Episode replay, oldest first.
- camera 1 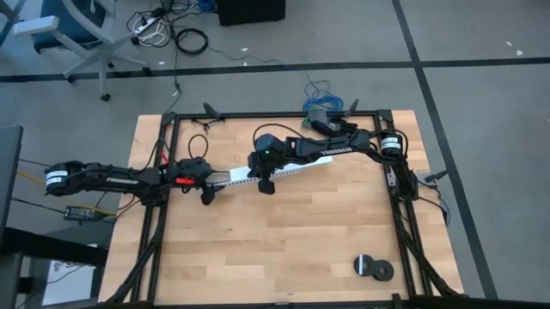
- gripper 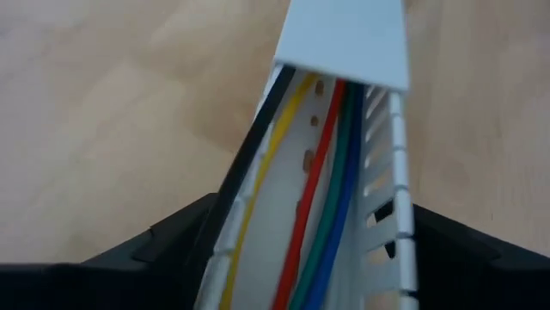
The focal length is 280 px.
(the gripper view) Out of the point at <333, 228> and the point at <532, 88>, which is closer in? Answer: The point at <333, 228>
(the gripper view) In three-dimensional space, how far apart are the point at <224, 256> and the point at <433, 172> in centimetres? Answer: 11.9 centimeters
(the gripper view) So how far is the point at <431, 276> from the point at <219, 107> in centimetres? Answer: 11.7 centimeters
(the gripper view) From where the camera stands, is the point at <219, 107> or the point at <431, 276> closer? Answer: The point at <431, 276>
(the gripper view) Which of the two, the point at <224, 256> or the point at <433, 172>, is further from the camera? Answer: The point at <433, 172>
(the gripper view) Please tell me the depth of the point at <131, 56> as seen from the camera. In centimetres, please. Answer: 15.6 centimeters
